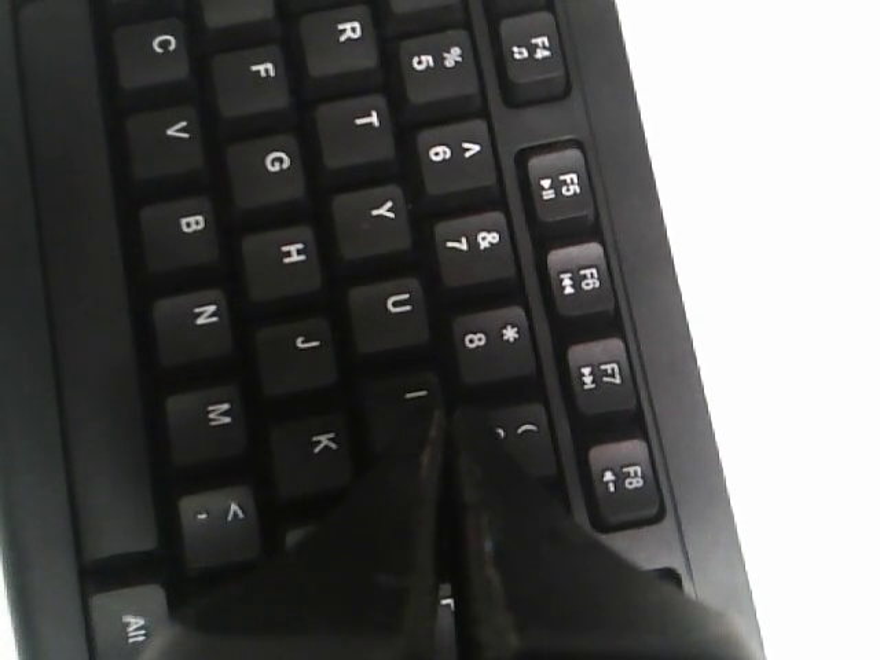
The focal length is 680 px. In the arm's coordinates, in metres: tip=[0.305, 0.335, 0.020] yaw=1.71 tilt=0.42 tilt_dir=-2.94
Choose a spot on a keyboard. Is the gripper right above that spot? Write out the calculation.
Keyboard: pixel (349, 230)
Going straight down, the gripper lands at: (447, 485)
Error right in the image ≈ -0.020 m
Error up in the image ≈ 0.048 m
Image right, in the arm's axes = (cos(yaw), sin(yaw)) = (cos(1.71), sin(1.71)) = (-0.139, 0.990)
Image up, in the arm's axes = (-sin(yaw), cos(yaw)) = (-0.990, -0.139)
Move = error right × image right + error up × image up = -0.020 × (-0.139, 0.990) + 0.048 × (-0.990, -0.139) = (-0.045, -0.026) m
Goal = tip + move = (0.305, 0.335) + (-0.045, -0.026) = (0.260, 0.309) m
Length of the move = √((-0.045)² + (-0.026)²) = 0.052 m
Lined up (within 0.02 m)? 0.052 ≥ 0.02, so no
